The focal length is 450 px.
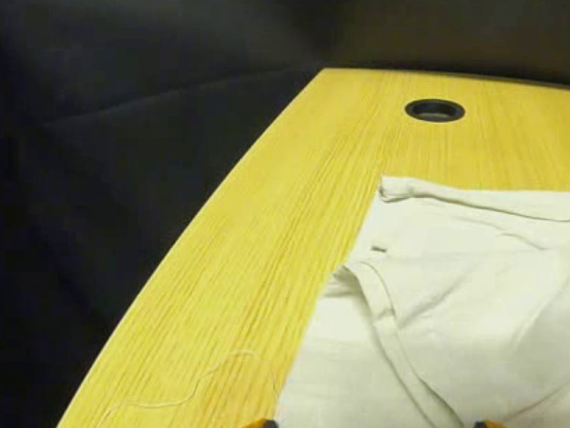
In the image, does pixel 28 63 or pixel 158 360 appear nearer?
pixel 158 360

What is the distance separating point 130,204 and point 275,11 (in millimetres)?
347

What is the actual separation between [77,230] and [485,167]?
574 mm

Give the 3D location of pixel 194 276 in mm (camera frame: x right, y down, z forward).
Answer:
(-49, 36, 230)

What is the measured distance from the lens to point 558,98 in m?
0.39

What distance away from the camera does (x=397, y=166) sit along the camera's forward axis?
301 millimetres

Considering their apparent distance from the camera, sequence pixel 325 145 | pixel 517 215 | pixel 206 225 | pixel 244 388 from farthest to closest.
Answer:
pixel 325 145, pixel 206 225, pixel 517 215, pixel 244 388

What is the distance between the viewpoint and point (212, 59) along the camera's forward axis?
1.599 ft

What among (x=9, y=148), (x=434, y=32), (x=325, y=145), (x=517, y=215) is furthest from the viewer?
(x=9, y=148)

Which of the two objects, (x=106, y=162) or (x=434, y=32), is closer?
(x=434, y=32)

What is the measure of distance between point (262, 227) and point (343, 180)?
0.232ft

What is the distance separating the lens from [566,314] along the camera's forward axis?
14.2 centimetres

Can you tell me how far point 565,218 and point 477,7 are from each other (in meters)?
0.31

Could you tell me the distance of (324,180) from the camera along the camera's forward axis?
0.971ft

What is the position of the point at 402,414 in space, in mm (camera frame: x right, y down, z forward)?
(38, 79, 136)

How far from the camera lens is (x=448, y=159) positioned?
30.0 cm

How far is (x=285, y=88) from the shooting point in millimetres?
510

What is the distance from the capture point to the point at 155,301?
218 mm

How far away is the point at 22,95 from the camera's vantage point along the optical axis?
504 mm

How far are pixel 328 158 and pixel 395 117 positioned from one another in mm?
96

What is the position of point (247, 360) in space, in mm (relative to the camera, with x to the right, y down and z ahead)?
(-18, 68, 177)

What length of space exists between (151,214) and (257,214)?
389 millimetres

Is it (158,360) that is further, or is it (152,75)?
(152,75)
